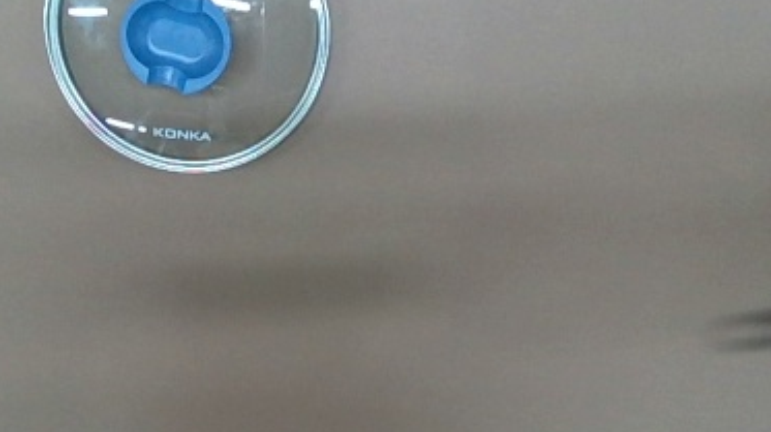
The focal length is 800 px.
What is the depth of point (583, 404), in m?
0.575
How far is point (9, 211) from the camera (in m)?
0.518
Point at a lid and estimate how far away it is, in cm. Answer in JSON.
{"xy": [187, 1], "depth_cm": 44.8}
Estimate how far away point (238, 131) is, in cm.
50.5
